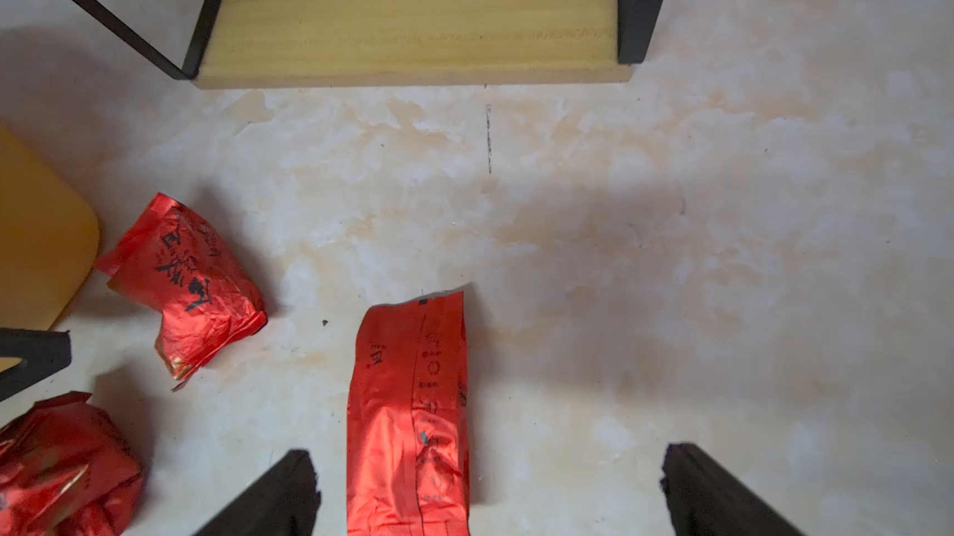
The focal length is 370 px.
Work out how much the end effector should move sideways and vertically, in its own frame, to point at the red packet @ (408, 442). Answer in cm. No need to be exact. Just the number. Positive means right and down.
[-4, 5]

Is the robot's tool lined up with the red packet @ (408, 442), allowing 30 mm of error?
no

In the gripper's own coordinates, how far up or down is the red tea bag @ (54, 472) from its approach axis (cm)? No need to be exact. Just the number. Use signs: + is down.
6

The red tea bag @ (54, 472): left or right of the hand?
left

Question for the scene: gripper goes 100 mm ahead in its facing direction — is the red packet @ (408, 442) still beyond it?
no

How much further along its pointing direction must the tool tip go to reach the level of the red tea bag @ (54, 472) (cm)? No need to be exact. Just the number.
4

